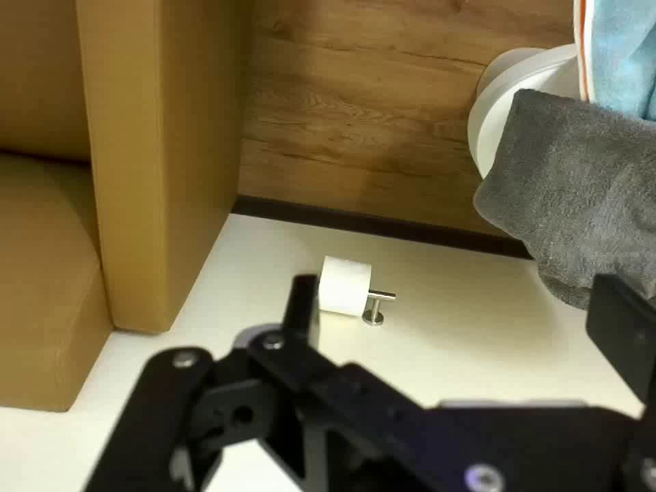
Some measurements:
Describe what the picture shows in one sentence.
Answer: Past a black gripper, a toilet paper roll on a metal holder is seen against a white surface, with tan furniture on the left, a wood-grain surface at the top, and gray and blue towels over a white rounded object on the right.
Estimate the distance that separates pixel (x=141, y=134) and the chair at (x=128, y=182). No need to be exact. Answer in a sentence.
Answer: The distance is about 81 millimetres.
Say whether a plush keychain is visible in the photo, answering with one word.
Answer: No
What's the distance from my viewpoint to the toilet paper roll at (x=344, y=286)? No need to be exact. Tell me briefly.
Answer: Looks like 1045 millimetres.
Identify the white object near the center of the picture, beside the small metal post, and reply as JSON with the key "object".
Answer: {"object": "toilet paper roll"}
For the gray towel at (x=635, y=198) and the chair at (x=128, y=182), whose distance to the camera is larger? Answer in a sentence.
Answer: The chair is further away.
